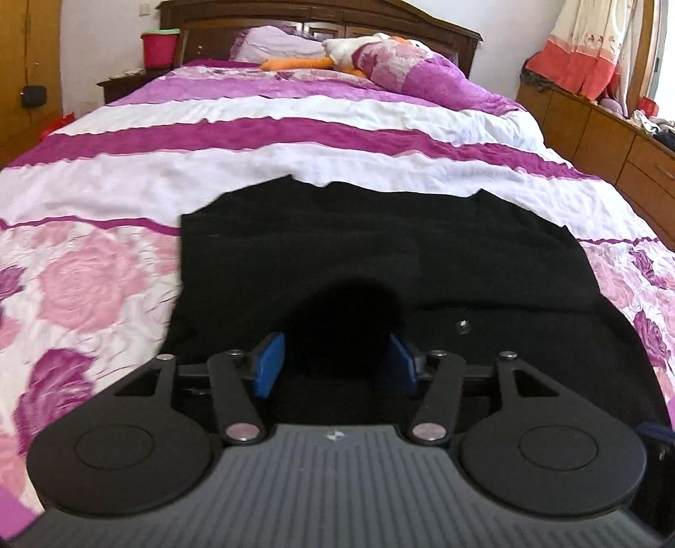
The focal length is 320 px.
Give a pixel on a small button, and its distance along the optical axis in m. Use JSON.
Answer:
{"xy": [463, 327], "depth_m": 0.217}

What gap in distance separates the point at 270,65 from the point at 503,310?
1423 millimetres

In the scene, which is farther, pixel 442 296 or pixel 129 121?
pixel 129 121

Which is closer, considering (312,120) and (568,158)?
(312,120)

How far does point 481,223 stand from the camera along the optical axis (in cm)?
33.8

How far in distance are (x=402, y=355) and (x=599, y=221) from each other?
56.6 cm

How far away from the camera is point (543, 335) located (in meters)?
0.218

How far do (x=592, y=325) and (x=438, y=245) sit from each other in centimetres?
18.4

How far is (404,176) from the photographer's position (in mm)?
390

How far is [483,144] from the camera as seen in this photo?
2.087 ft

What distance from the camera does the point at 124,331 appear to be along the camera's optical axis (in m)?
0.177

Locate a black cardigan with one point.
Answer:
[380,253]

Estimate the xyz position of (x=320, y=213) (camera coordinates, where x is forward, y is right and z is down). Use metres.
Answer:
(0.305, -0.016, -0.050)

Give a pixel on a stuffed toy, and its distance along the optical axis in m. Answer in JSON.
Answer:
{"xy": [343, 50], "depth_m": 1.198}

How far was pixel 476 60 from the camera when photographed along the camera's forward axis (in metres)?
1.755

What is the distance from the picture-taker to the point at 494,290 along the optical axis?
0.826 ft

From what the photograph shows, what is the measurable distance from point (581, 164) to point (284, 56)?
1.828 metres

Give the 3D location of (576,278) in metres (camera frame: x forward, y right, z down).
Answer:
(0.277, 0.266, 0.016)

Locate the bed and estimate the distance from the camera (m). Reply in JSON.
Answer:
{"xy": [295, 127], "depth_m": 0.529}

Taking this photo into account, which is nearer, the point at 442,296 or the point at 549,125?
the point at 442,296

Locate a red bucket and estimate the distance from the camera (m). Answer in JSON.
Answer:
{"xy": [158, 49], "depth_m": 1.300}

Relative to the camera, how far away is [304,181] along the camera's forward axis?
0.354m
